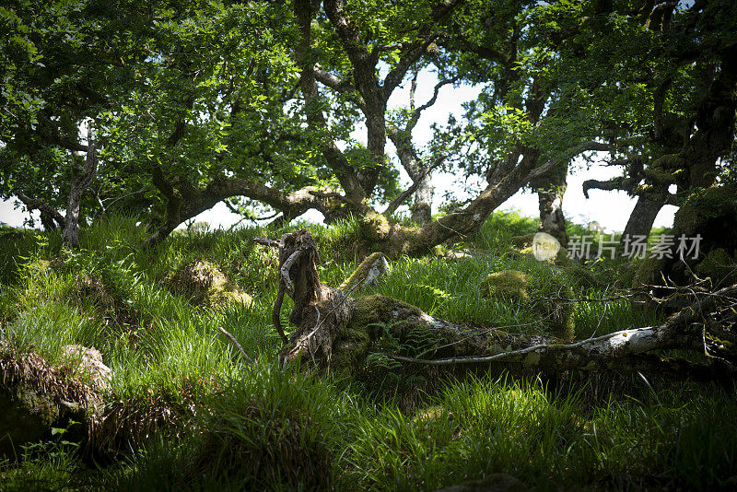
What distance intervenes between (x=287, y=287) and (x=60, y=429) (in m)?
2.27

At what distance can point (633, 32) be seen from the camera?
19.0 ft

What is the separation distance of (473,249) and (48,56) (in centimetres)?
794

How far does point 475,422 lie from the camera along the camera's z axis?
11.1 feet

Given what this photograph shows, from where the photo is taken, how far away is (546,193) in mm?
11586

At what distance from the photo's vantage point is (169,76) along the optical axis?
6645 millimetres

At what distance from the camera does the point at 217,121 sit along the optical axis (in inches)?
317

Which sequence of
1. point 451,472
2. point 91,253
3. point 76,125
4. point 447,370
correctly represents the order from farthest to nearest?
point 76,125
point 91,253
point 447,370
point 451,472

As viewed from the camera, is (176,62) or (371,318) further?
(176,62)

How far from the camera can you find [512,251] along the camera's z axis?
8.38m

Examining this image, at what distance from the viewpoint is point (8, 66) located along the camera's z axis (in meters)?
6.17

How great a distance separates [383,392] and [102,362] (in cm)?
312

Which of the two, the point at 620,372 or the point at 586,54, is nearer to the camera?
the point at 620,372

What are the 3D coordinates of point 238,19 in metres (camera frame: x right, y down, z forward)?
(-2.16, -3.74, 6.96)

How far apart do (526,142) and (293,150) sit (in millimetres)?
5207

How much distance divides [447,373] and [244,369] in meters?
2.08

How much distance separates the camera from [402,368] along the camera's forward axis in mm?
4441

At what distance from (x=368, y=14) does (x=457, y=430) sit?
9014mm

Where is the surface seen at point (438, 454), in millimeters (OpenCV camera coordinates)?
(479, 1436, 2895)

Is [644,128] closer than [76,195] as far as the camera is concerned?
No

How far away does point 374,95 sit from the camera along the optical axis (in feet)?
32.1

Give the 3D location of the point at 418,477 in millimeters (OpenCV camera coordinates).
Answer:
(335, 1547, 2807)

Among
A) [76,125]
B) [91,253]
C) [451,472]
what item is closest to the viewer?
[451,472]
